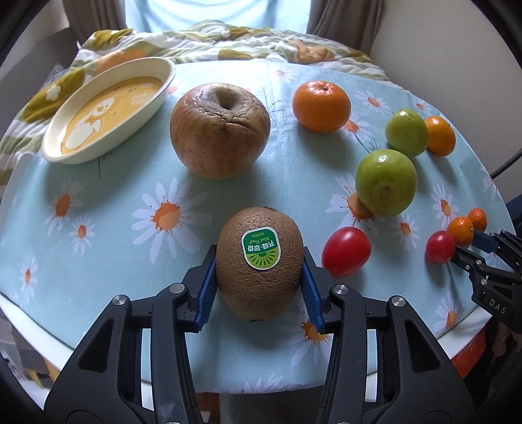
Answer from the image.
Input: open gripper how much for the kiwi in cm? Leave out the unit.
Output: 4.4
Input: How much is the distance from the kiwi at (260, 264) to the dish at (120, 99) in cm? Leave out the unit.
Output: 27.4
